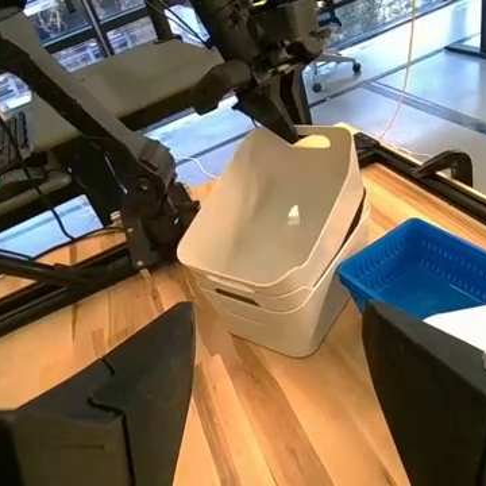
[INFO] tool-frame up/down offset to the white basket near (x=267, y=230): Down: 12 cm.
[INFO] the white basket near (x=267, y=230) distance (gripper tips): 44 cm.
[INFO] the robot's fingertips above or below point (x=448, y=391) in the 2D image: Above.
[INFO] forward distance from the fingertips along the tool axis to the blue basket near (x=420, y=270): 37 cm.
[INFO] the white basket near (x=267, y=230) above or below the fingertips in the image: Above.
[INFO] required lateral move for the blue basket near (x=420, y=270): Right.
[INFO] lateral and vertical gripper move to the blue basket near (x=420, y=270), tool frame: Right: 20 cm / down: 15 cm.
